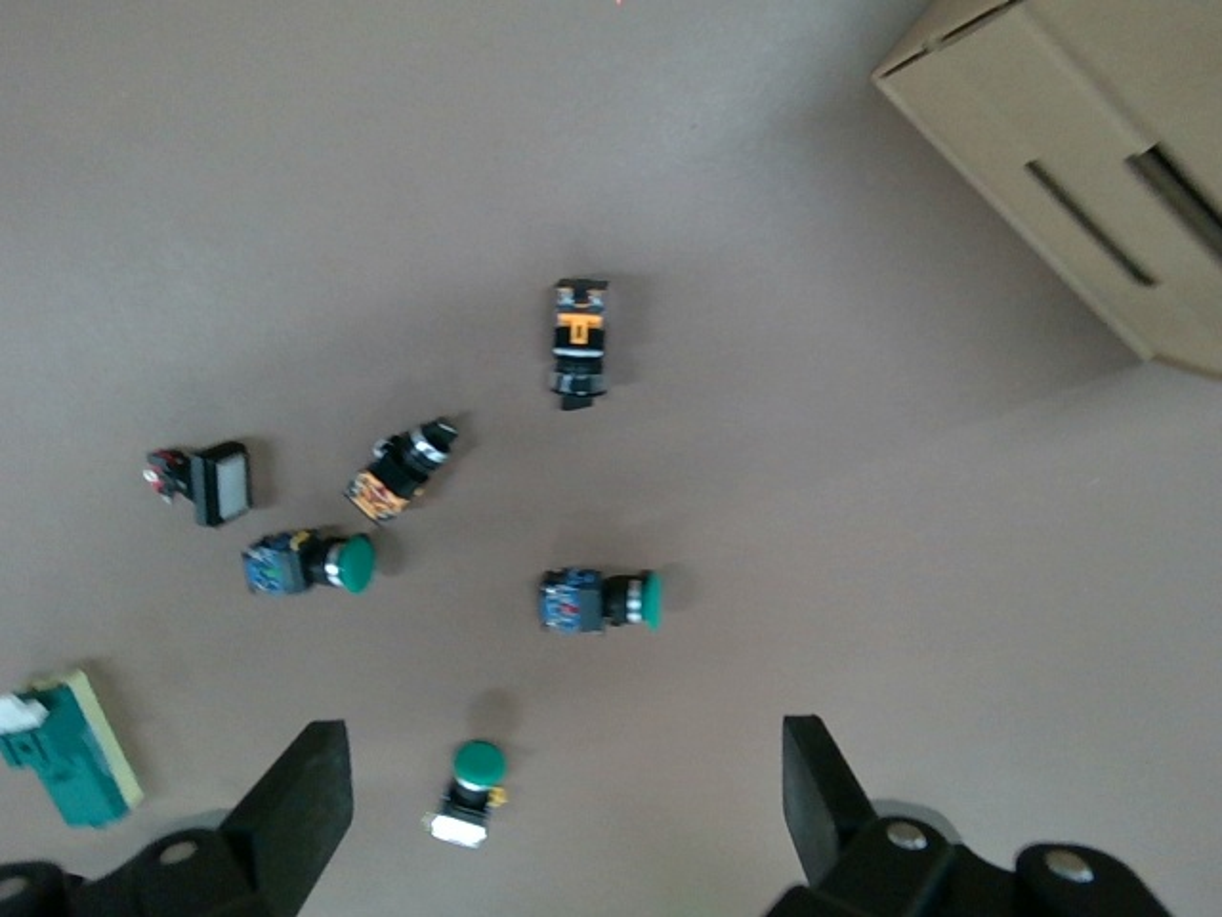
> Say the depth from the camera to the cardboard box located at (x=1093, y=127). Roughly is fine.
27 cm
